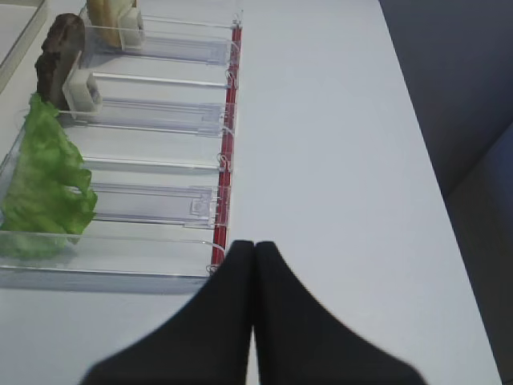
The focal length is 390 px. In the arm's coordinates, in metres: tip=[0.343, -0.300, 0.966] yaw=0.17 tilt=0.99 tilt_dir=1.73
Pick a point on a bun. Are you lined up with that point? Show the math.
Bun: pixel (104, 12)
Spot straight below the gripper: (250, 367)
Error right in the image ≈ -0.147 m
Error up in the image ≈ 0.306 m
Image right, in the arm's axes = (cos(yaw), sin(yaw)) = (cos(0.17), sin(0.17)) = (0.986, 0.169)
Image up, in the arm's axes = (-sin(yaw), cos(yaw)) = (-0.169, 0.986)
Move = error right · image right + error up · image up = -0.147 · (0.986, 0.169) + 0.306 · (-0.169, 0.986) = (-0.197, 0.277) m
Goal = tip + move = (0.343, -0.300) + (-0.197, 0.277) = (0.146, -0.023) m
Distance to move = √((-0.197)² + 0.277²) = 0.340 m
Lined up (within 0.02 m)? 0.340 ≥ 0.02, so no
